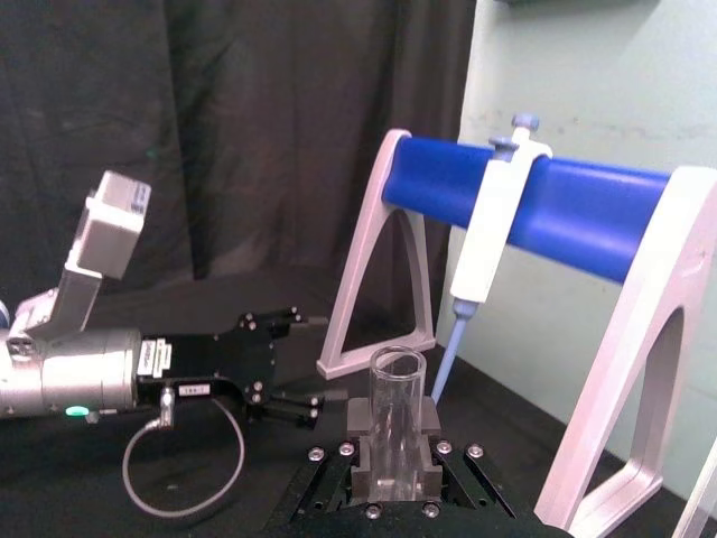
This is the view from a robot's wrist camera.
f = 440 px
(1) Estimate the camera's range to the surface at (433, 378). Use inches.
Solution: 20.7
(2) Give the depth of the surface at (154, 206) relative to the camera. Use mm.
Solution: 663
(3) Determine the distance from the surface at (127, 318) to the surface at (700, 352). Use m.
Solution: 0.792
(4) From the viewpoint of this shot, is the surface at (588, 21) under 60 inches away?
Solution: yes
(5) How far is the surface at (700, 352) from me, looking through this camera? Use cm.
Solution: 59.7
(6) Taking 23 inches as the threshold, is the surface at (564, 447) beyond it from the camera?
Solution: no
